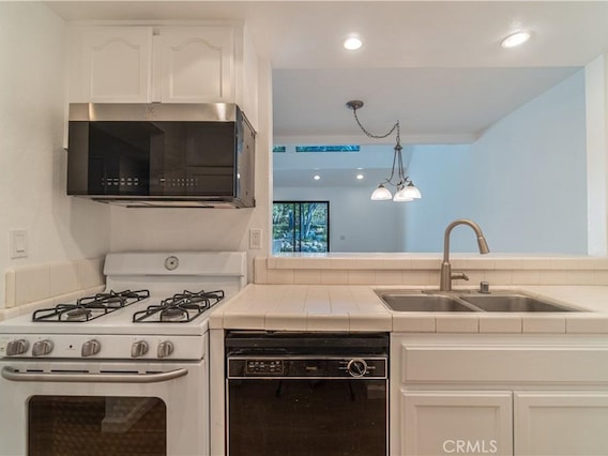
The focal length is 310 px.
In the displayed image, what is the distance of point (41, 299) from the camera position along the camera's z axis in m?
1.31

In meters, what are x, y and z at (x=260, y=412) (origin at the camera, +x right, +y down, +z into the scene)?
(-0.15, 0.63, 1.08)

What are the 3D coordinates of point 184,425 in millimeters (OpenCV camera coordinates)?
(-385, 641, 1039)

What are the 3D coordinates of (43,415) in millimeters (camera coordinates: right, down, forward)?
(-854, 617, 1071)

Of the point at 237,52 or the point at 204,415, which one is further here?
the point at 237,52

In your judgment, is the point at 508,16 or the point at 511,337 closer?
the point at 511,337

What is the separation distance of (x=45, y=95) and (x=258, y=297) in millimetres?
1224

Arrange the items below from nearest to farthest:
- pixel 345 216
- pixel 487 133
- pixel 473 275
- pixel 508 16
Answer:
1. pixel 508 16
2. pixel 473 275
3. pixel 487 133
4. pixel 345 216

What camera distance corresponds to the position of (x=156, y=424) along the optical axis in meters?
1.06

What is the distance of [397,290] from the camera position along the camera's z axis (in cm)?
159

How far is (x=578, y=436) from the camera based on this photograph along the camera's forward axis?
40.4 inches

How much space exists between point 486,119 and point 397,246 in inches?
228

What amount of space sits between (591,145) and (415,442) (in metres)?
1.83

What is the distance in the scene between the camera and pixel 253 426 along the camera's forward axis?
108cm

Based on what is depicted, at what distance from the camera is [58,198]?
1415 millimetres

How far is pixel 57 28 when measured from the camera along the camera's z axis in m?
1.42

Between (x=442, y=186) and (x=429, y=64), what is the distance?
4.08 metres

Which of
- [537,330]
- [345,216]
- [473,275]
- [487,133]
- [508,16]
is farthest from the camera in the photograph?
[345,216]

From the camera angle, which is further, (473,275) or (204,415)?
(473,275)

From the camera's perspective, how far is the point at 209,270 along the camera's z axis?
1605 mm

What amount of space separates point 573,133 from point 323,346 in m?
2.69

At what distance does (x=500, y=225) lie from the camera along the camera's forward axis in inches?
136

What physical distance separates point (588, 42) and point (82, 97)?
2.40 metres
